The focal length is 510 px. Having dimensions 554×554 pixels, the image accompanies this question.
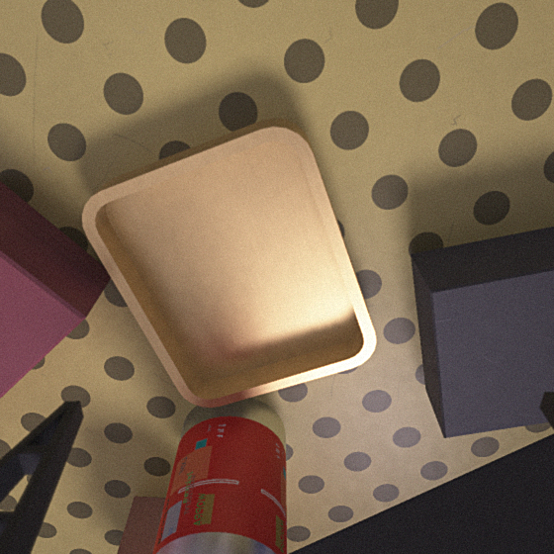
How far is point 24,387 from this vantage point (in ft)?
0.82

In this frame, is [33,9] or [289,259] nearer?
[33,9]

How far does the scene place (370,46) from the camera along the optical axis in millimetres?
178

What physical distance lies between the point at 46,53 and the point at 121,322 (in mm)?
112

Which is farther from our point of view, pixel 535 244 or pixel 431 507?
pixel 431 507

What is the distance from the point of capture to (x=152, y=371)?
0.24m

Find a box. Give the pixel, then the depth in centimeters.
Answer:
(487, 330), 19.3 centimeters

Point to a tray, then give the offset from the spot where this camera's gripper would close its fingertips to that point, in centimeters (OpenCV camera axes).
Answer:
[234,264], offset (-2.5, -3.1, 11.2)

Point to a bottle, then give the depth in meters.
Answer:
[228,484], 0.203 meters

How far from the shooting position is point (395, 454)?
10.57 inches

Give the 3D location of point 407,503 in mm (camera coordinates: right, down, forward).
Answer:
(176, 306, 690)

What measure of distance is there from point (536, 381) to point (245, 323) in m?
0.12

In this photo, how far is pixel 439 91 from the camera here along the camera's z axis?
18.5cm

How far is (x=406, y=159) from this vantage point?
19.6cm

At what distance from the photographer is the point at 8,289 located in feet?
0.60

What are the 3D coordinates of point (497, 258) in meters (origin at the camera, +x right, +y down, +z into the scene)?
(0.084, -0.007, 0.195)

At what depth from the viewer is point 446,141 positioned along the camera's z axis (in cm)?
19.3

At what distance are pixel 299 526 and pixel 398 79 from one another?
0.24 m

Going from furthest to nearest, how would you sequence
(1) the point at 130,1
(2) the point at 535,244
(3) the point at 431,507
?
(3) the point at 431,507
(2) the point at 535,244
(1) the point at 130,1

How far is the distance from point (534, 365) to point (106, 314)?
18.1 cm
